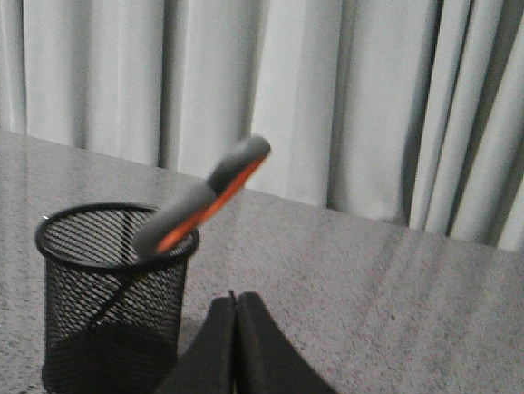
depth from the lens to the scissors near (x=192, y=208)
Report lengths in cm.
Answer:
I'd estimate 18 centimetres.
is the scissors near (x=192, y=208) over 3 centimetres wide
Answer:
No.
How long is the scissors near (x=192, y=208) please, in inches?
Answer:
Roughly 3 inches.
